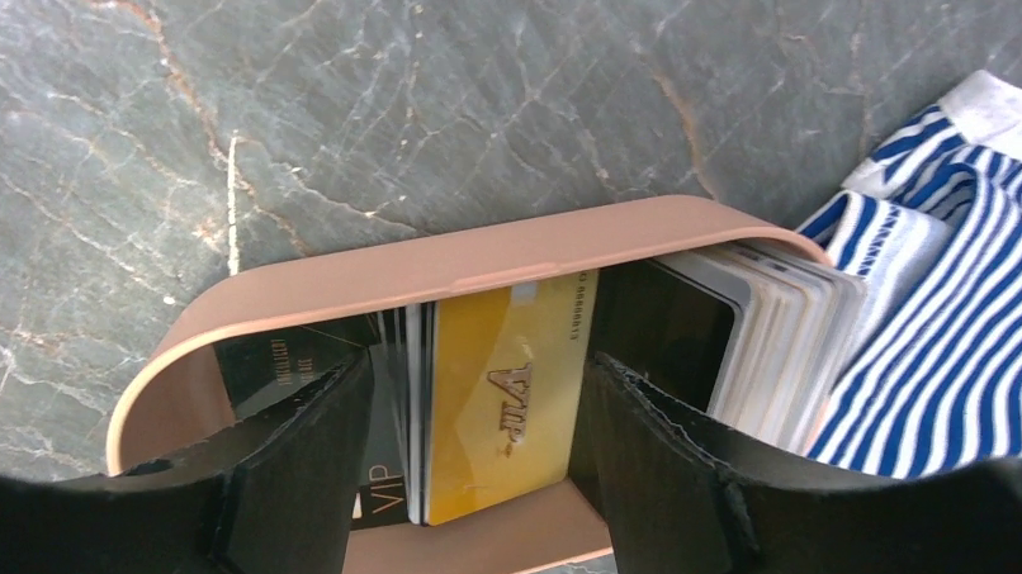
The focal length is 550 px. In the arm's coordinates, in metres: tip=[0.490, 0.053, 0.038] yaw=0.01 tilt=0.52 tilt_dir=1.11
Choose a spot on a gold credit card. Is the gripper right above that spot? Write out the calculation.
Gold credit card: at (514, 331)
Where the gripper would land: (473, 354)
Gap right in the picture ≈ 0.013 m
Gap up in the picture ≈ 0.005 m
Picture right, in the arm's axes = (cos(yaw), sin(yaw)) = (cos(0.01), sin(0.01)) = (1.000, 0.010)
Picture up, in the arm's axes = (-sin(yaw), cos(yaw)) = (-0.010, 1.000)
Move = gap right × picture right + gap up × picture up = 0.013 × (1.000, 0.010) + 0.005 × (-0.010, 1.000) = (0.013, 0.005) m
Target = tip + move = (0.490, 0.053) + (0.013, 0.005) = (0.503, 0.058) m
Length of the move = √(0.013² + 0.005²) = 0.014 m
Lined up (within 0.02 m)? 0.014 < 0.02, so yes
